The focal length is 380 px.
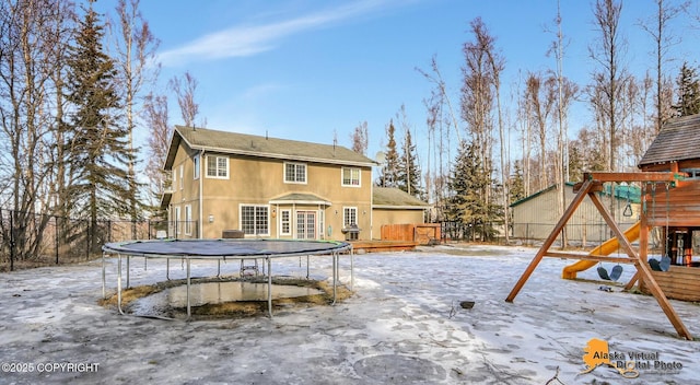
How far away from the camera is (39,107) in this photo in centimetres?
1423

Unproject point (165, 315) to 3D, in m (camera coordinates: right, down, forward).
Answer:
(-2.90, 1.94, 5.91)

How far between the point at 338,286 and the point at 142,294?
399cm

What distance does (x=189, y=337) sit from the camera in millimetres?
4770

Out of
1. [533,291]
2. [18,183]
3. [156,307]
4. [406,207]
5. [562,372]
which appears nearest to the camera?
[562,372]

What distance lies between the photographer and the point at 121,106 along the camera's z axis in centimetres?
2030

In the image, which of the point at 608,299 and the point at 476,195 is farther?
the point at 476,195

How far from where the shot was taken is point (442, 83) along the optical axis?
25.5 meters

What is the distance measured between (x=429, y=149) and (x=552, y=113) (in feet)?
44.9

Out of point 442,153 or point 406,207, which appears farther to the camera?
point 442,153

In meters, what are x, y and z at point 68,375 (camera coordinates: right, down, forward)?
(-2.67, 1.74, 3.56)

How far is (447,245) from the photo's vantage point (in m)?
21.5

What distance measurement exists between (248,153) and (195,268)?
752 cm

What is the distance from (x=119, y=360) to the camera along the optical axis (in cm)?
396

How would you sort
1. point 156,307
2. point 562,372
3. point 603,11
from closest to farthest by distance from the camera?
point 562,372, point 156,307, point 603,11

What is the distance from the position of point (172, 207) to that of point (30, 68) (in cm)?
1067

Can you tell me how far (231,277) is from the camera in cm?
963

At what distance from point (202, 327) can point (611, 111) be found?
18.7 meters

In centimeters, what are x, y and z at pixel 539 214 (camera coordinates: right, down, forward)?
(1329, 157, 2628)

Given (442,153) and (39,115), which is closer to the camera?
(39,115)

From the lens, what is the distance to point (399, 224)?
2148 centimetres

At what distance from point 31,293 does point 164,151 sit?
23058mm

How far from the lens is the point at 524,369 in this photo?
374 centimetres
